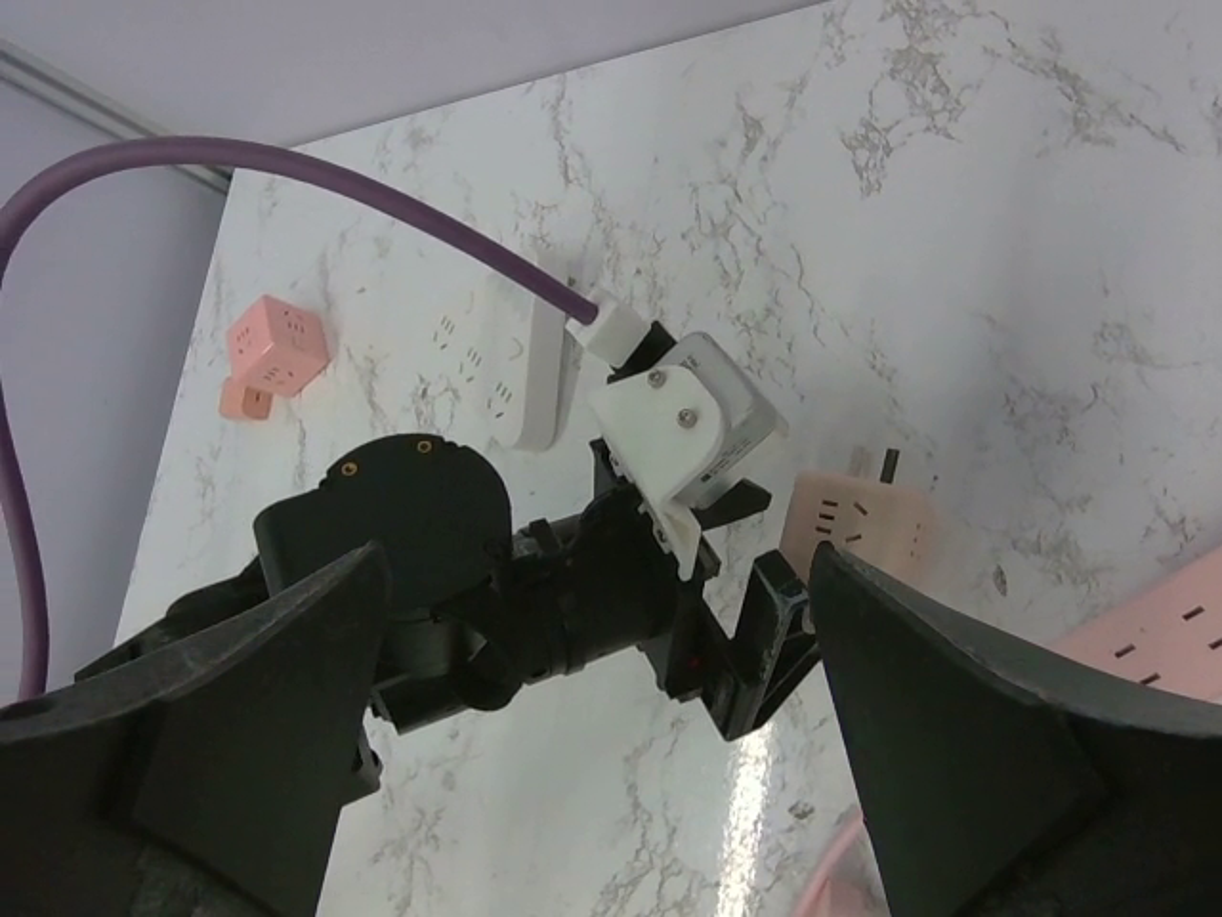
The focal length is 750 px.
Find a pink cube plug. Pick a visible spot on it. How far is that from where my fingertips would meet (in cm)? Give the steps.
Where the fingertips would meet: pixel (598, 564), depth ≈ 14.9 cm
Pink cube plug: pixel (277, 339), depth ≈ 63.3 cm
Forward = object depth − fingertip depth = 63.3 − 14.9 = 48.4 cm
Right of the fingertips ≈ -27.9 cm
Down from the fingertips ≈ -12.4 cm
Total distance = √(forward² + right² + down²) = √(48.4² + (-27.9)² + (-12.4)²) = 57.2 cm
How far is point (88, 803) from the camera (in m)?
0.06
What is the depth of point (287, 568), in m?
0.19
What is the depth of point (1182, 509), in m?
0.32
